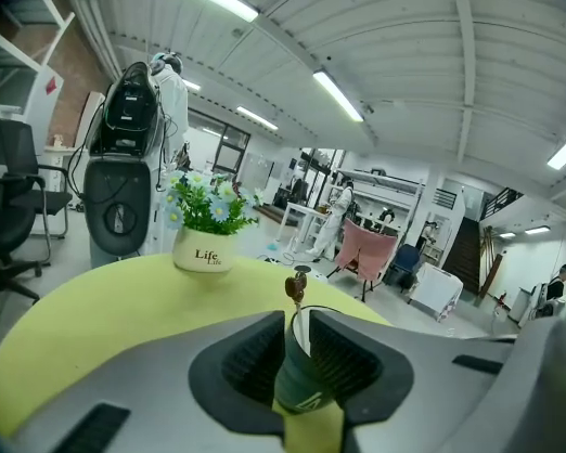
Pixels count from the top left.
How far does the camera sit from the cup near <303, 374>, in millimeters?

The cup near <303, 374> sits about 100 mm away.

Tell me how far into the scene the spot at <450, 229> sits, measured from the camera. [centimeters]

Its depth is about 326.1 cm.

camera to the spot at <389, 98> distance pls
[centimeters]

Depth: 194.5 cm.

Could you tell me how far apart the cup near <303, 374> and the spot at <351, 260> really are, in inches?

Estimated: 76.3 in.

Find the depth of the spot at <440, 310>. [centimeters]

The depth is 163.4 cm.

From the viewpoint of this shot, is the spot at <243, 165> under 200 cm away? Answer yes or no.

no

